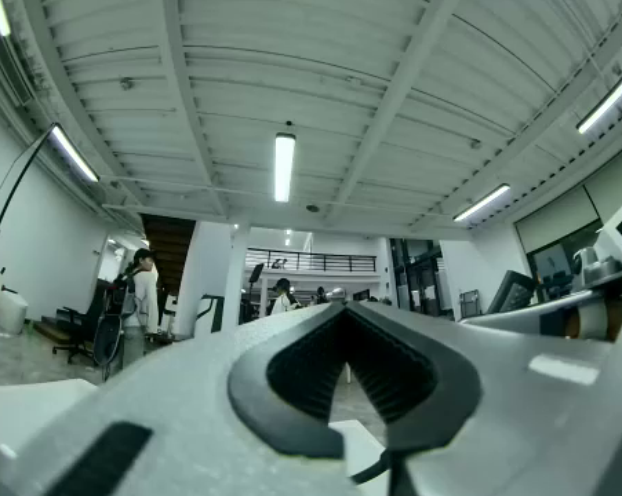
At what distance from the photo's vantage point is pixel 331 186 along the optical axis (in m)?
2.99

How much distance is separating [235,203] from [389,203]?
2.72m

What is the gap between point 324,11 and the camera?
873 millimetres

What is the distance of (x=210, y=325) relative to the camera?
11.305 feet

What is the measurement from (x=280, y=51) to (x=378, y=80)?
2.854 ft

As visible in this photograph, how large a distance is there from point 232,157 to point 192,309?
104.11 inches

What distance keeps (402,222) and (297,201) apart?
7.535ft

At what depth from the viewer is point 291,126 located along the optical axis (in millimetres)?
1941

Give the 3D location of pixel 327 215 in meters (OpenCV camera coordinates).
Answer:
(0.302, -0.594, 3.807)

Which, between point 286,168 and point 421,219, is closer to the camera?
point 286,168

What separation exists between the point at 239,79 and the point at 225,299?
2.98m

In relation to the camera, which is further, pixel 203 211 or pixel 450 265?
pixel 450 265

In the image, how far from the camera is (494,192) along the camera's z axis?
2.30m

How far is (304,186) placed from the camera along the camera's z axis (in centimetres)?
300.6

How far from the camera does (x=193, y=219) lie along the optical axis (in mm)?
3709

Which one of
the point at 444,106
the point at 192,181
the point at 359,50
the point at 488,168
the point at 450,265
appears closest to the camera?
the point at 359,50

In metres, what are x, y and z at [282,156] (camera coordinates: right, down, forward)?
(-0.310, -0.913, 1.968)

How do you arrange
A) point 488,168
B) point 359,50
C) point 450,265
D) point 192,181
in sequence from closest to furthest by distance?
1. point 359,50
2. point 488,168
3. point 192,181
4. point 450,265

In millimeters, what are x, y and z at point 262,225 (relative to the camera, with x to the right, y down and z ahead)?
(-896, -405, 3852)

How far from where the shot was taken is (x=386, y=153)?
7.332 ft

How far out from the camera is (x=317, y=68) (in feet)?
4.30

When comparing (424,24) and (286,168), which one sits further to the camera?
(286,168)

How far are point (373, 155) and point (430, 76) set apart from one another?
114.2cm
